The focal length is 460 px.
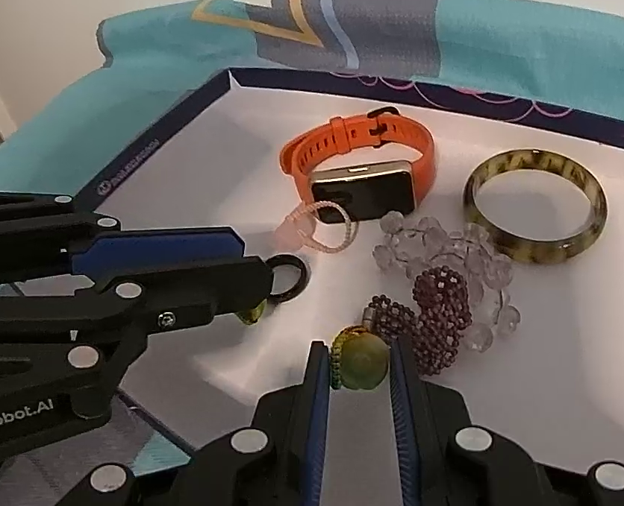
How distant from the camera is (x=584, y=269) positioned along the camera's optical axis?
15.0 cm

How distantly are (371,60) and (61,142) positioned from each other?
10.65 inches

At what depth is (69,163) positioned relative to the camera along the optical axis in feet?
1.039

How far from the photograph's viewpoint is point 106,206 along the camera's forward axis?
0.229 m

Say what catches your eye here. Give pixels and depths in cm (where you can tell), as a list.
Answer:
- purple bead bracelet (432, 323)
- green bead charm (363, 360): 12.0 cm

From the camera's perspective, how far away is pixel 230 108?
0.915 feet

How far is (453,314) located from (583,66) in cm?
18.8

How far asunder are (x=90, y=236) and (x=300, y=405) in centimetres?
9.4

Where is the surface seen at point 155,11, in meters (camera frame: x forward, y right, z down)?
(0.417, -0.171, -0.252)

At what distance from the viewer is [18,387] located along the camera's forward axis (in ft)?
0.243

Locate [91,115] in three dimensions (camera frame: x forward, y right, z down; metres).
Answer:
(0.373, -0.205, -0.124)

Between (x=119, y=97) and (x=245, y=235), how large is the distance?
26.8 cm

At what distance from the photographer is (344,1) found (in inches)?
11.47

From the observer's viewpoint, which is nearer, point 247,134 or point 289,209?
point 289,209

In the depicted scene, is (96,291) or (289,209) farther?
(289,209)

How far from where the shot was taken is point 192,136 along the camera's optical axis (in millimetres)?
263

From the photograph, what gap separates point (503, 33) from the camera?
236 mm

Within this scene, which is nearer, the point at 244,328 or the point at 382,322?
the point at 382,322
